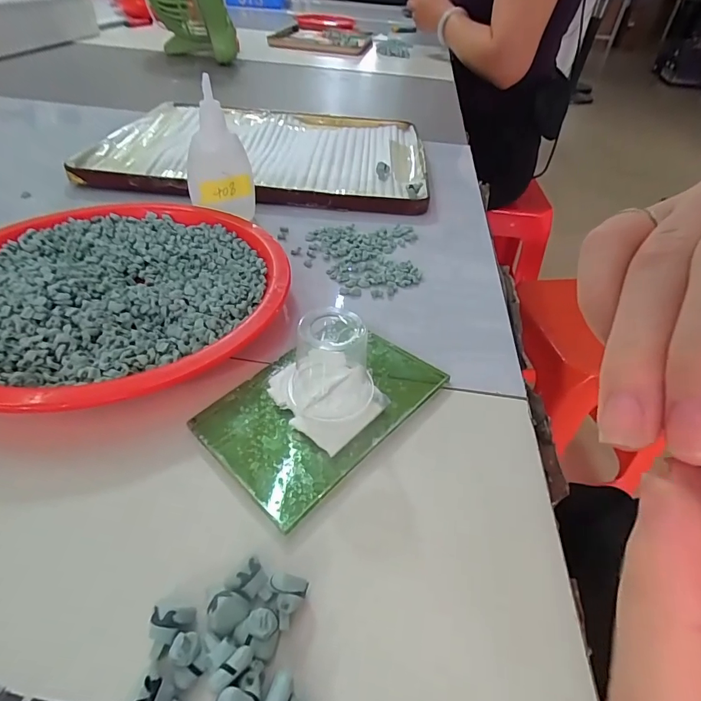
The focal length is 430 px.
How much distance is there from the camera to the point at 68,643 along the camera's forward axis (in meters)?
0.124

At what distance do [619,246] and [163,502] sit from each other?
0.168m

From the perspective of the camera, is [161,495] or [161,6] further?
[161,6]

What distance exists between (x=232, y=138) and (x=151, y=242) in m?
0.091

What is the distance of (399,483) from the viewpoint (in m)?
0.168

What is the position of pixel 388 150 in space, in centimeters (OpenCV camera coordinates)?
(4.0, -20.9, 44.8)

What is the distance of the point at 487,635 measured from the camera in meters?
0.130

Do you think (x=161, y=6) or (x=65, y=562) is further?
(x=161, y=6)

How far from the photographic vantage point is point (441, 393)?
0.205 m

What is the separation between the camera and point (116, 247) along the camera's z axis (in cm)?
26.2

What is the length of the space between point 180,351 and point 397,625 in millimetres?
143

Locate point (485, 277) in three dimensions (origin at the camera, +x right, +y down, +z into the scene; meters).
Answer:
(0.089, -0.048, 0.284)

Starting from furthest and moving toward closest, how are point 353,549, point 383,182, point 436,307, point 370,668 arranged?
1. point 383,182
2. point 436,307
3. point 353,549
4. point 370,668

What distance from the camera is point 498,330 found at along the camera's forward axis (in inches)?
9.56

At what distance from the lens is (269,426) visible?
0.178 m

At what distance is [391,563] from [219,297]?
0.152 metres

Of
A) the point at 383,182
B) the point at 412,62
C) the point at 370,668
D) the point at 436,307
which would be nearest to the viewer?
the point at 370,668

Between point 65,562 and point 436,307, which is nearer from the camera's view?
point 65,562

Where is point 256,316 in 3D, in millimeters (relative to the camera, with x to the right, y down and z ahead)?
(-46, -17, 209)

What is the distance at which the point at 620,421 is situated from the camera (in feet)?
0.321

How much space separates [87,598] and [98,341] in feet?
0.368

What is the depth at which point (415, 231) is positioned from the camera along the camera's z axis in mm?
327

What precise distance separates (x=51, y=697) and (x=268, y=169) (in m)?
0.381
